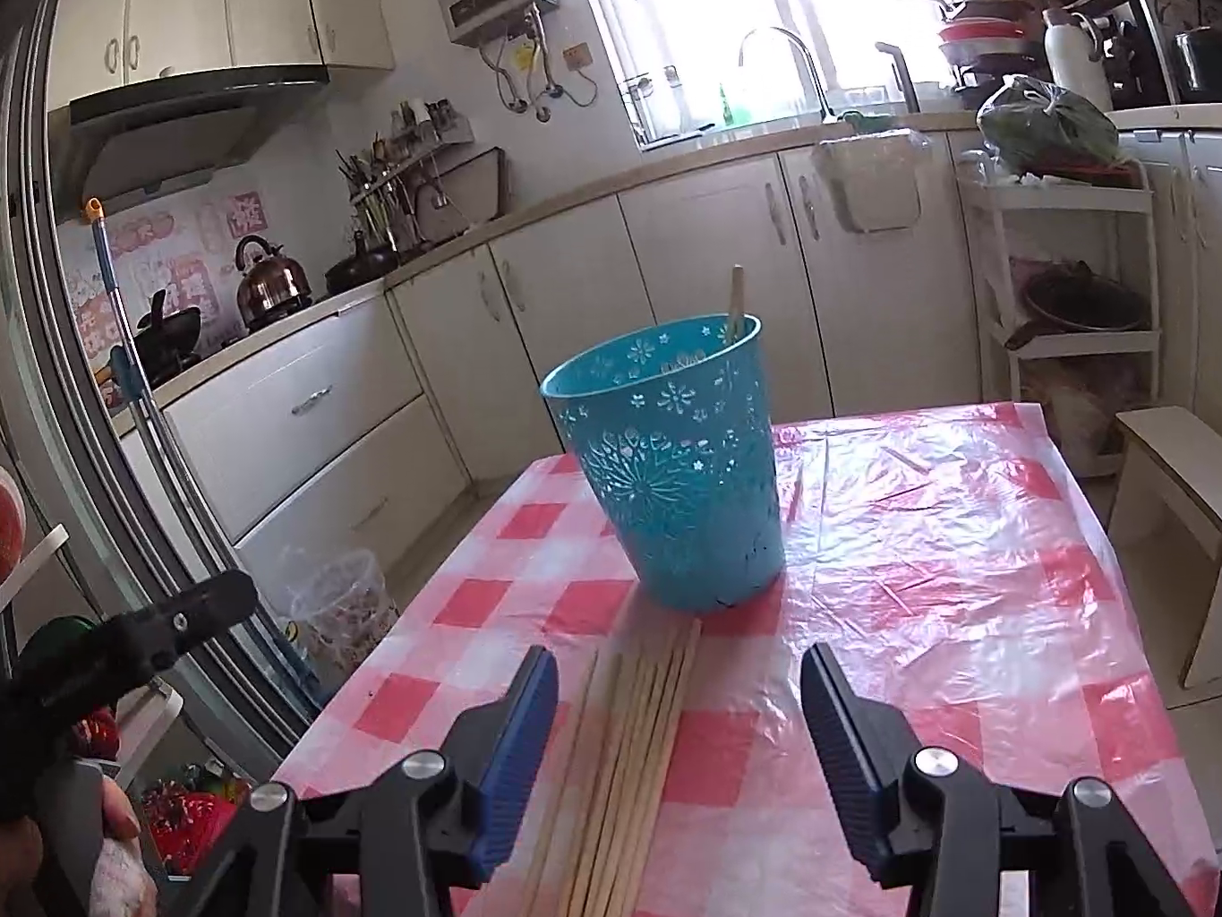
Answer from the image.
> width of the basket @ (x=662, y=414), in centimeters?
Approx. 10 cm
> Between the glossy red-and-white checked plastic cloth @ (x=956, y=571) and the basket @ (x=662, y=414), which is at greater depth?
The glossy red-and-white checked plastic cloth
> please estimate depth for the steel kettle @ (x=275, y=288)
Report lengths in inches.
Approx. 45 in
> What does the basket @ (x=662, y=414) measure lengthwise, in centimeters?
Approx. 19 cm
